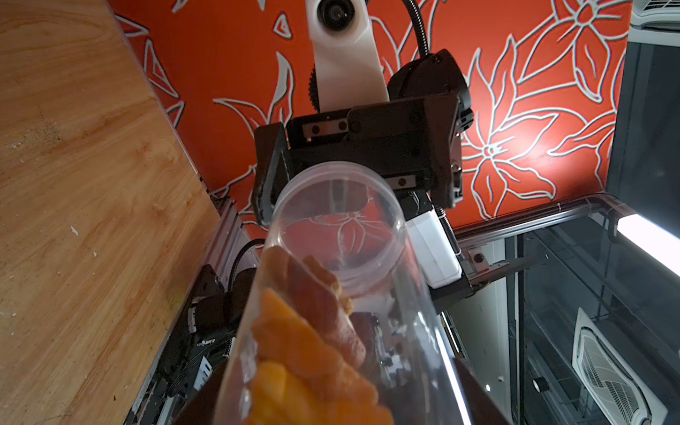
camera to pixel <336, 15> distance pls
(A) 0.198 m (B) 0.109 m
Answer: A
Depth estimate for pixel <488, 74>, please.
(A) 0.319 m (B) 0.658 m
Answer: B
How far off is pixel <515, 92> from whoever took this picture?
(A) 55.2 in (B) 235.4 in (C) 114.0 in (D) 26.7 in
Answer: D
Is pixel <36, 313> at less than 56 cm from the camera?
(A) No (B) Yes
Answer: B
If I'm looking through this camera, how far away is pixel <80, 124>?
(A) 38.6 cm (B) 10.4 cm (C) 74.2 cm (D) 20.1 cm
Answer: A
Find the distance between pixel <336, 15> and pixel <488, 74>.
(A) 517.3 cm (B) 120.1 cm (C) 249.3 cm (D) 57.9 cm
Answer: D
